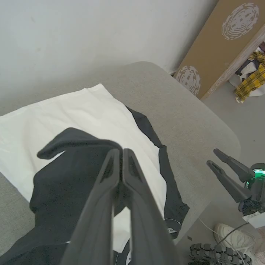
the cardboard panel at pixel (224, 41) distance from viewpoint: 914mm
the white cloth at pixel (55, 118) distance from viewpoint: 429mm
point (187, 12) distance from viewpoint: 878mm
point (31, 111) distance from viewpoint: 422mm
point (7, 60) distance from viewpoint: 501mm
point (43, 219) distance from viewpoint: 298mm
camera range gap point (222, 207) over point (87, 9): 283mm
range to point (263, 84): 1330mm
